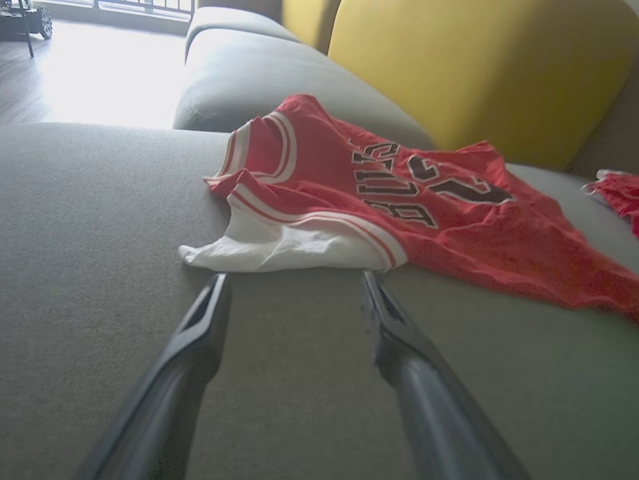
**Guess how far the spot at x=126, y=91 is from the lens.**
Roughly 56.7 inches.

**Which is closest to the camera between the spot at x=99, y=401 and the white sleeve at x=275, y=243?**
The spot at x=99, y=401.

**depth check: the spot at x=114, y=373 vs the spot at x=590, y=35, which is farther**
The spot at x=590, y=35.

**How far does the camera sit from the spot at x=622, y=81?**
Roughly 26.6 inches.

